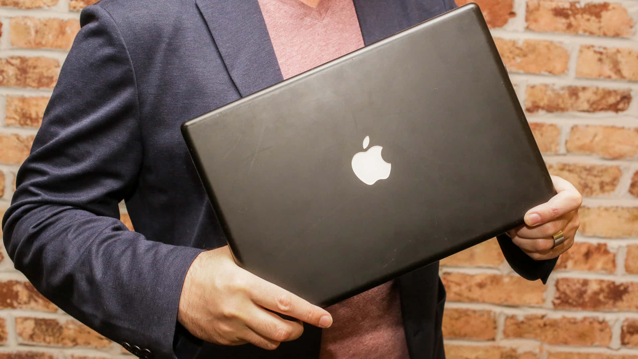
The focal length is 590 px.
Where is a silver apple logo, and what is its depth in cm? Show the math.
Position in the image: (370, 164)
Endpoints: (364, 138), (375, 181)
Size in pixels = √((375 - 364)² + (181 - 138)²) = 44 px
True size ≈ 4.4 cm
Depth = focal length · true size / size in pixels = 590 · 4.4 / 44 = 59.0 cm
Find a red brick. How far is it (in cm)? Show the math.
Position in the image: (559, 329)
Endpoints: (504, 327), (610, 333)
Size in pixels = √((610 - 504)² + (333 - 327)²) = 106 px
True size ≈ 21.7 cm
Depth = focal length · true size / size in pixels = 590 · 21.7 / 106 = 120.8 cm
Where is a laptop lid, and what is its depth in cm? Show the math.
Position in the image: (373, 162)
Endpoints: (217, 213), (521, 111)
Size in pixels = √((521 - 217)² + (213 - 111)²) = 321 px
True size ≈ 32.0 cm
Depth = focal length · true size / size in pixels = 590 · 32.0 / 321 = 58.8 cm
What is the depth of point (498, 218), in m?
0.604
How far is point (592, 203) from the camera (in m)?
1.127
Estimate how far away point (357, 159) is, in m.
0.589
